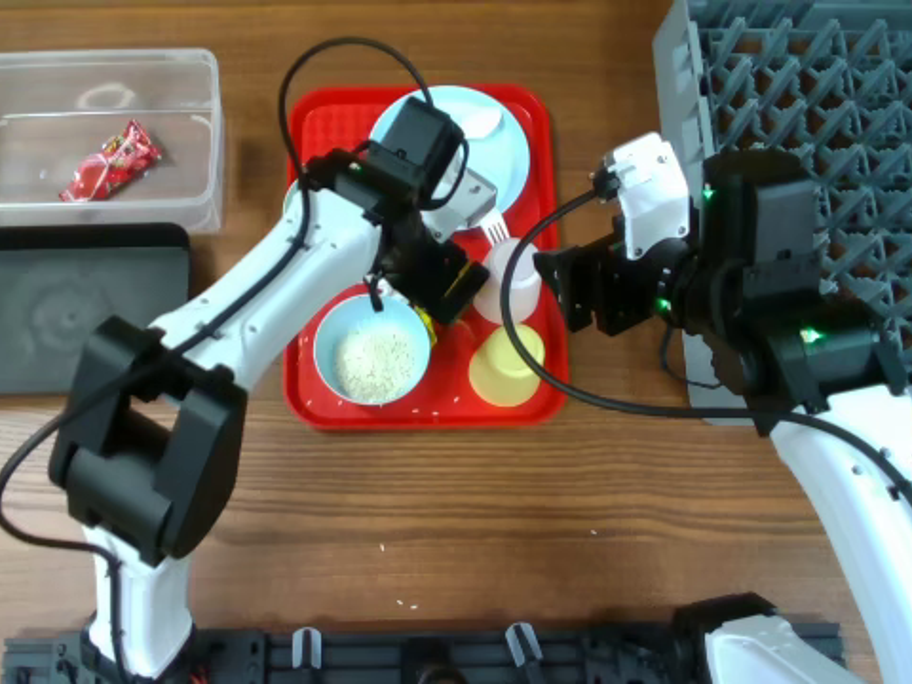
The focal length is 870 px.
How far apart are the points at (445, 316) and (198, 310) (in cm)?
32.7
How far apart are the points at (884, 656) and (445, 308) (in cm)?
44.3
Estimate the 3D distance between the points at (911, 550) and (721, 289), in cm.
19.6
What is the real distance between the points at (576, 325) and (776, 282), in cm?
16.7
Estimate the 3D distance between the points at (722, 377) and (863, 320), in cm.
8.2
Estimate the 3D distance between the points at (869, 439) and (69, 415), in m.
0.434
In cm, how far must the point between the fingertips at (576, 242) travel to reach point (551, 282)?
5.5
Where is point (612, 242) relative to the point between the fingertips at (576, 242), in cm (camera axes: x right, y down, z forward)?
0.7, 1.1, -9.3
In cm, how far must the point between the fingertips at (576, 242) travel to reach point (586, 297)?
9.4
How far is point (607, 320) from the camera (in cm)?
63.9
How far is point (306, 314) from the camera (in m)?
0.563
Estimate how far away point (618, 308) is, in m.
0.640
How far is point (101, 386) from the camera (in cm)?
47.4
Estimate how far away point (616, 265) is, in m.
0.624
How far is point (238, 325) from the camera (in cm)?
50.0
